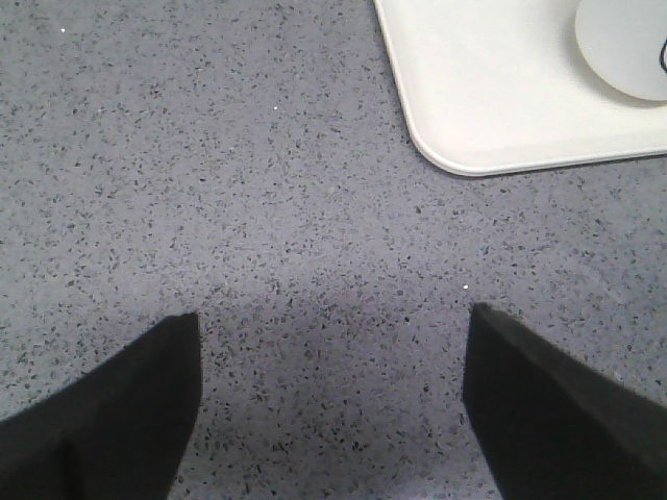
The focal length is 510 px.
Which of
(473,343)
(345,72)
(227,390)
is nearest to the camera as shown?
(473,343)

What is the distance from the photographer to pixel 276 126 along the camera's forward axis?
0.936 ft

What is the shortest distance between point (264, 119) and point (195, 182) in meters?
0.054

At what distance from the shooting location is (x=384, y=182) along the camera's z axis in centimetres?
27.6

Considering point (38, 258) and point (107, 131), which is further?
point (107, 131)

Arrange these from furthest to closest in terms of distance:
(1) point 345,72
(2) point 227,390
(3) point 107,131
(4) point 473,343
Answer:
(1) point 345,72 > (3) point 107,131 > (2) point 227,390 > (4) point 473,343

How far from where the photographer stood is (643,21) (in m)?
0.282

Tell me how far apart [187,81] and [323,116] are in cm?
8.0

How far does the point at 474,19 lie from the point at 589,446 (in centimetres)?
30.8

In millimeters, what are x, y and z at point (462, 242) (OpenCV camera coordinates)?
(66, 8, 266)

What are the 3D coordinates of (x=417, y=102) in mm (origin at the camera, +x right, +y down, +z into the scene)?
(48, -72, 297)

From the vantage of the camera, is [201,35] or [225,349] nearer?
[225,349]

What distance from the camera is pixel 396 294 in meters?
0.252

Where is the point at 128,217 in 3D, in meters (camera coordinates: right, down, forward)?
(-0.103, -0.005, 0.257)

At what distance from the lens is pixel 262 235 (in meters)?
0.258

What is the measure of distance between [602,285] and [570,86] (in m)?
0.125

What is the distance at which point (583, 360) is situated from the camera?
245 mm

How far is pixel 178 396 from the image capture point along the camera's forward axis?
3.94 inches

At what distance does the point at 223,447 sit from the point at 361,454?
5.9cm

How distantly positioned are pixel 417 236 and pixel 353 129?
0.072 m

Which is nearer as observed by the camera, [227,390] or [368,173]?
[227,390]

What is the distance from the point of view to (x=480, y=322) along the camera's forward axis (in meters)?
0.106

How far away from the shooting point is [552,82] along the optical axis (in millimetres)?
311
